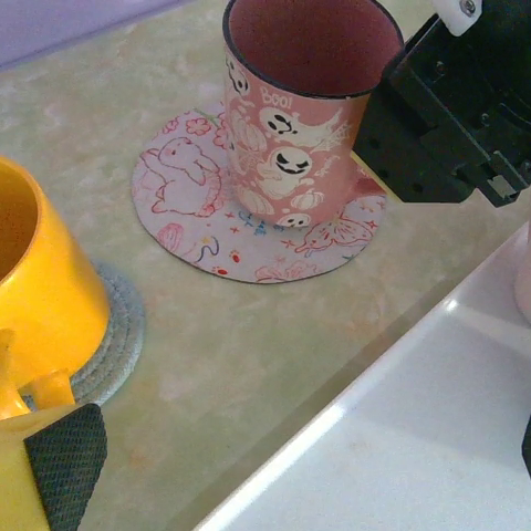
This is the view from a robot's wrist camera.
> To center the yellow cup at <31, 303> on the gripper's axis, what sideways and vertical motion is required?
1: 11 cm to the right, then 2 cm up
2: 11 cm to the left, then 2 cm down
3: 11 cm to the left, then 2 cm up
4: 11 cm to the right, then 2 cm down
2
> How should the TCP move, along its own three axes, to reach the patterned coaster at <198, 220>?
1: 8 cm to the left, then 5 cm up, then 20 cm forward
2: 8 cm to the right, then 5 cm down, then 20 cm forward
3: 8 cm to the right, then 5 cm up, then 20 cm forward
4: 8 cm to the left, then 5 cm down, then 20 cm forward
4
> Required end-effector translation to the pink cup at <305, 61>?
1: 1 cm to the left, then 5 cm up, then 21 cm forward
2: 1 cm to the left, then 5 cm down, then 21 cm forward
1
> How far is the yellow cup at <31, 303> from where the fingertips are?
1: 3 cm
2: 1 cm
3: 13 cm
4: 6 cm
3
